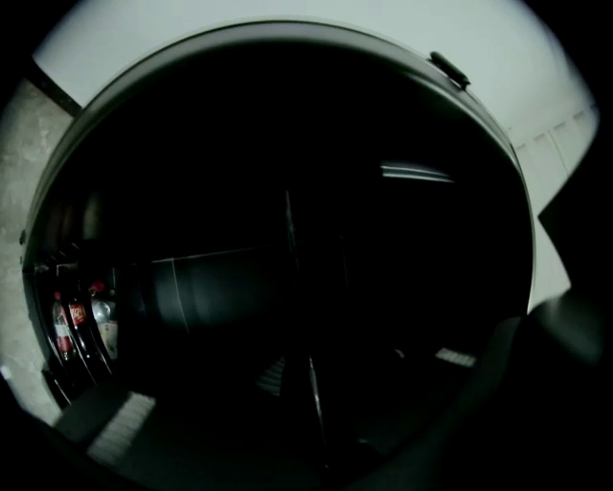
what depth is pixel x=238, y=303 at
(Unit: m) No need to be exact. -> 0.29 m.
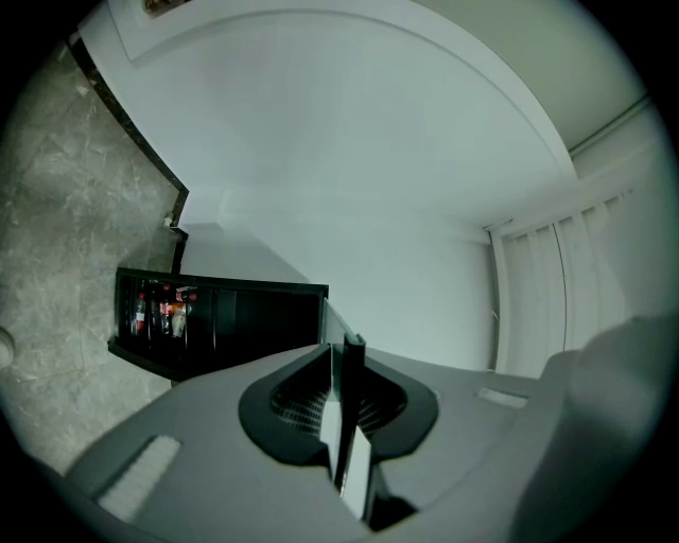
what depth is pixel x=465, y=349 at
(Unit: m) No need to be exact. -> 1.06 m.
